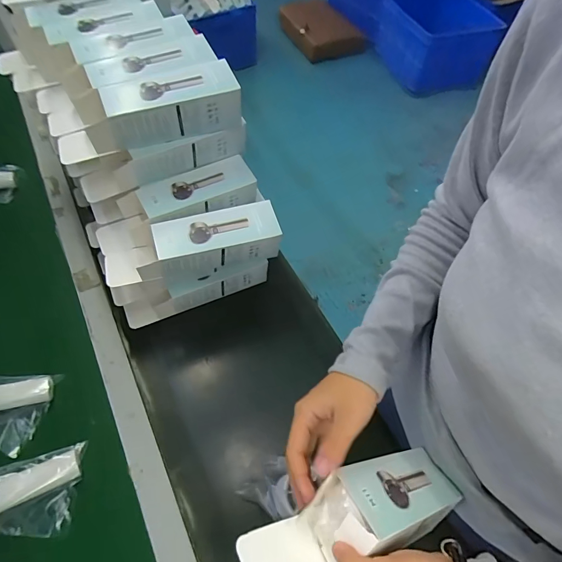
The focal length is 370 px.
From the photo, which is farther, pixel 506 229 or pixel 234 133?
pixel 234 133

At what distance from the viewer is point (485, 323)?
217 mm

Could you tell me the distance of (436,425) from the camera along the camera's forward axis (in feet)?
1.207

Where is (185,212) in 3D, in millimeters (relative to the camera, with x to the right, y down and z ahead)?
(-130, -93, 506)

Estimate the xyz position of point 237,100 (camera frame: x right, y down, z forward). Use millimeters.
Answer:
(-56, -231, 477)

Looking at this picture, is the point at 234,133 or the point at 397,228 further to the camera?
the point at 397,228

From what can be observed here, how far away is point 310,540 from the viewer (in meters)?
0.303

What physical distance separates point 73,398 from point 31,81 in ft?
1.524

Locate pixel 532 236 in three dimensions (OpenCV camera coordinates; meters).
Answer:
(0.130, -0.023, 0.193)

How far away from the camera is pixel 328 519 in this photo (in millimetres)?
302

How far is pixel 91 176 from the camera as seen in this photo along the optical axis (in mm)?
533

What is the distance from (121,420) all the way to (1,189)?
0.559 meters

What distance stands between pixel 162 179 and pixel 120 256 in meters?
0.124

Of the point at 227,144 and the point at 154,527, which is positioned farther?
the point at 227,144

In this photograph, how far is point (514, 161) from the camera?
0.678ft

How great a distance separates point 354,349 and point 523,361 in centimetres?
16.8

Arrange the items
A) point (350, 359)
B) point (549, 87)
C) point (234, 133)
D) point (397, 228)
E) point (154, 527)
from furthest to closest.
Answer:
point (397, 228) → point (234, 133) → point (154, 527) → point (350, 359) → point (549, 87)

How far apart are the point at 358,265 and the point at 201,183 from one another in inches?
49.03

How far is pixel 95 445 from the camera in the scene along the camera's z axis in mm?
497

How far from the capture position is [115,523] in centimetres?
47.7

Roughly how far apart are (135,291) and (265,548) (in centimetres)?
38.0

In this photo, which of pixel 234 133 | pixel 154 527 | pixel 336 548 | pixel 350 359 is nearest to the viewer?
pixel 336 548

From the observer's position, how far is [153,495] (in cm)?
46.7
